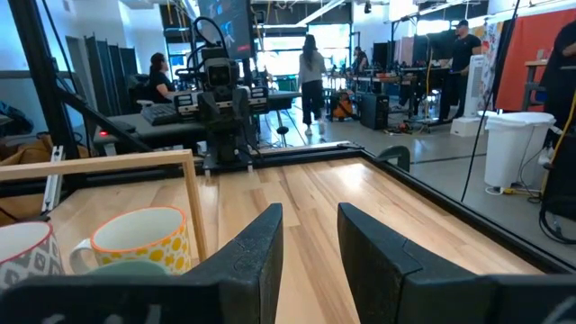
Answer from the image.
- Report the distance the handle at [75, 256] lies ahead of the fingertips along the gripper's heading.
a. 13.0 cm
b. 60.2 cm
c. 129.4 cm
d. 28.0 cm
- a
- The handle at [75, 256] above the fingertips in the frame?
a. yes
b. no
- b
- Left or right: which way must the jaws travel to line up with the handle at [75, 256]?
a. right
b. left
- b
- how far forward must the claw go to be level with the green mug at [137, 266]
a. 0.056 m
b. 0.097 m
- b
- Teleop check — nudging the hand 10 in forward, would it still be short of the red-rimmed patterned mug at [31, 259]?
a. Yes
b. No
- b
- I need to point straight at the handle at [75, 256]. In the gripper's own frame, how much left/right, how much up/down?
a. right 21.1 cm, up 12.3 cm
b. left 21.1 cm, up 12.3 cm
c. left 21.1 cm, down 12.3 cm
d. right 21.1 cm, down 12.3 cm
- c
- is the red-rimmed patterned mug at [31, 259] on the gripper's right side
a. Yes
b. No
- b
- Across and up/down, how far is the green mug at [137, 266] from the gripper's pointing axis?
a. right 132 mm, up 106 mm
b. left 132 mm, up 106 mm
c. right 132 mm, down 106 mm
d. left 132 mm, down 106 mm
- d
